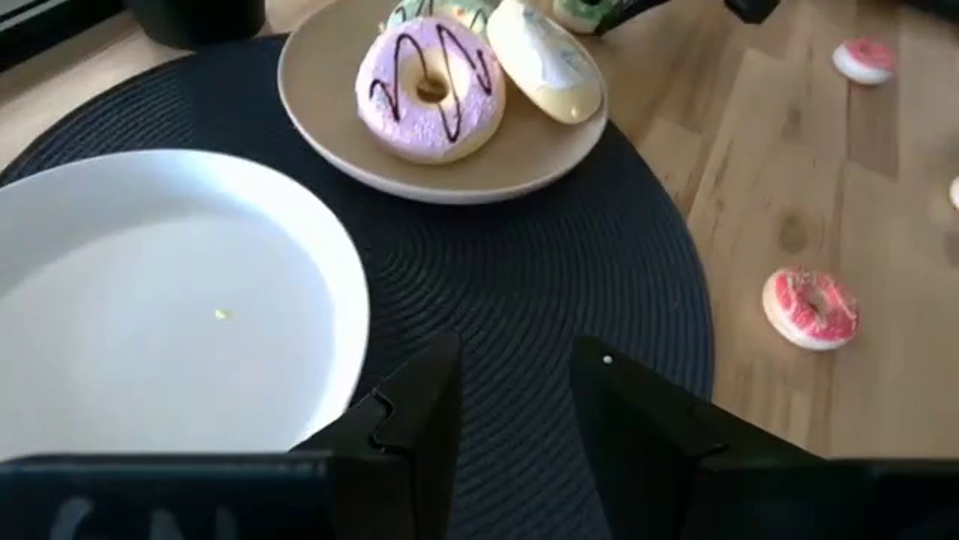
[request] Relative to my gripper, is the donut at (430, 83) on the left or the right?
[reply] left
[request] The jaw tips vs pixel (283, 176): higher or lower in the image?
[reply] lower
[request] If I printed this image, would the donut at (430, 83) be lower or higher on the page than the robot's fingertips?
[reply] higher
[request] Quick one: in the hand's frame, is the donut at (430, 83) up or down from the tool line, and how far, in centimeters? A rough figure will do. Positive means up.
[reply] 6
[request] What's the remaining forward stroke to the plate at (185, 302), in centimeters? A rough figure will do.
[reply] 11
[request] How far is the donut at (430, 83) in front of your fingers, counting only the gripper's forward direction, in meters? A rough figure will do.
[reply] 0.20
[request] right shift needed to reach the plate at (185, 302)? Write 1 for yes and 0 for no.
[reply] 0
